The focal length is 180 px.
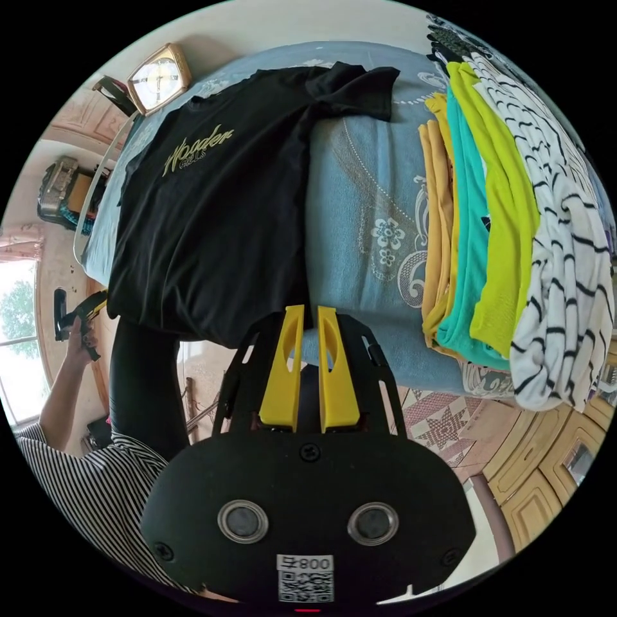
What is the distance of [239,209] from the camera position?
236 mm

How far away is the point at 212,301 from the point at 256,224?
0.132 m

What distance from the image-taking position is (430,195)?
6.85 inches

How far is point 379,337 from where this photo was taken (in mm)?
211

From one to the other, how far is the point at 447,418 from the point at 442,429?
0.284 feet

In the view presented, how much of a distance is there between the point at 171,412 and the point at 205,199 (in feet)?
1.630

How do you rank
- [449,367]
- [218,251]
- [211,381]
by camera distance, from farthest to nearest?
[211,381] > [218,251] > [449,367]

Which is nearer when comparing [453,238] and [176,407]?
[453,238]

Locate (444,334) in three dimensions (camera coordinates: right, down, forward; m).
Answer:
(0.109, 0.017, 0.124)

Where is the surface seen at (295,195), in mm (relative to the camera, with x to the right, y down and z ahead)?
(-23, -163, 218)

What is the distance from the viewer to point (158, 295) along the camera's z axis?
0.283 meters

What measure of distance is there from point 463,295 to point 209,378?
4.302ft

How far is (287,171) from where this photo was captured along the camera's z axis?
0.717 ft

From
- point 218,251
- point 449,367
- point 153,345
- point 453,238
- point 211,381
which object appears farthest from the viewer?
point 211,381

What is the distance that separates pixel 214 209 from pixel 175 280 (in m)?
0.143

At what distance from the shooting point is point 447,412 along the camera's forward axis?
2.465 feet

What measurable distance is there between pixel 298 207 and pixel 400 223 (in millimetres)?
137

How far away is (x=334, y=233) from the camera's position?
217 millimetres

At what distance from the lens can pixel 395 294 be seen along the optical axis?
0.206m

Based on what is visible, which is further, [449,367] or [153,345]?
[153,345]

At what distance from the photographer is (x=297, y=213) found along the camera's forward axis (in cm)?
21.9

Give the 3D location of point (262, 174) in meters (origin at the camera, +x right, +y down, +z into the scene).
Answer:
(-0.078, -0.218, 0.228)

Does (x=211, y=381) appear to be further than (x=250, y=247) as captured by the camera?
Yes
